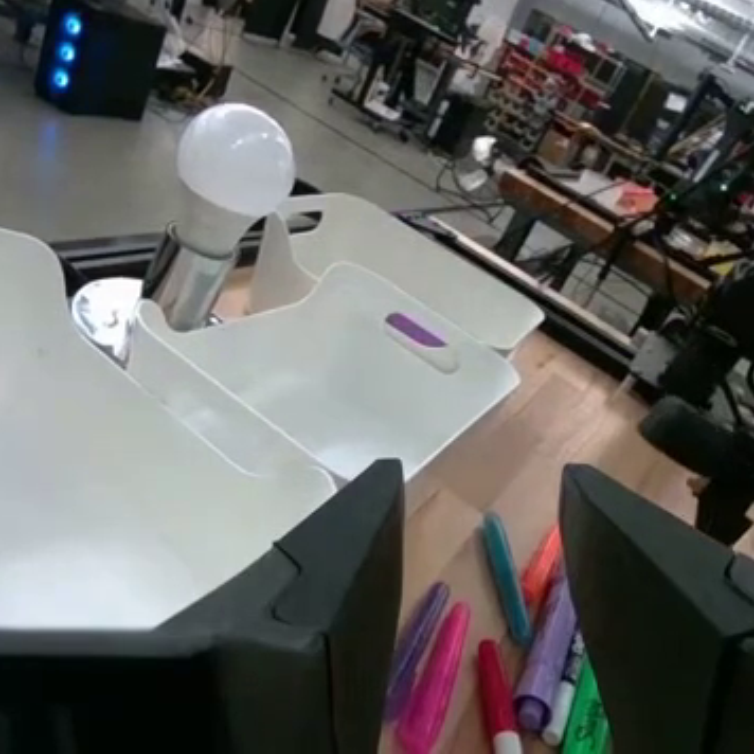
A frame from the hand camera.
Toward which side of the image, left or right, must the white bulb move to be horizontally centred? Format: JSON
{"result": "right"}
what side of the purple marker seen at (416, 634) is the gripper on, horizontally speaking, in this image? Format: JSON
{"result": "right"}
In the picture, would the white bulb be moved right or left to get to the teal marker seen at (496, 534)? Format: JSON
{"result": "right"}
